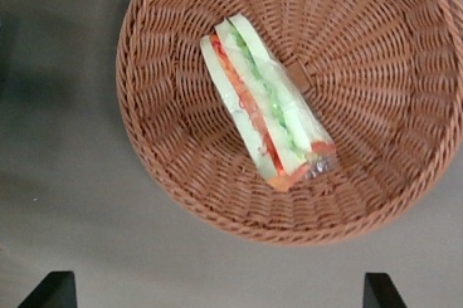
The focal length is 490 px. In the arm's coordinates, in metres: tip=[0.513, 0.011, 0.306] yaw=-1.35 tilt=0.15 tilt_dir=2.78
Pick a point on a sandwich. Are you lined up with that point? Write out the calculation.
Sandwich: pixel (269, 118)
Where the gripper would land: (265, 113)
Error right in the image ≈ 0.003 m
Error up in the image ≈ -0.004 m
Image right, in the arm's axes = (cos(yaw), sin(yaw)) = (cos(-1.35), sin(-1.35)) = (0.219, -0.976)
Image up, in the arm's axes = (-sin(yaw), cos(yaw)) = (0.976, 0.219)
Move = error right * image right + error up * image up = 0.003 * (0.219, -0.976) + (-0.004) * (0.976, 0.219) = (-0.003, -0.004) m
New position = tip + move = (0.513, 0.011) + (-0.003, -0.004) = (0.510, 0.007) m
Distance to move = sqrt((-0.003)^2 + (-0.004)^2) = 0.005 m
Lined up (within 0.02 m)? 0.005 < 0.02, so yes
